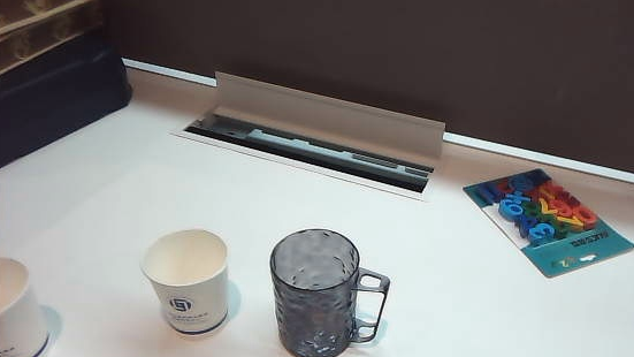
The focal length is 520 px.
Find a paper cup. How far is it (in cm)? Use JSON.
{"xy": [184, 265], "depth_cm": 49.8}
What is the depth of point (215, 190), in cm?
67.6
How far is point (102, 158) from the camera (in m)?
0.72
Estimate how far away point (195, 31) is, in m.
0.82
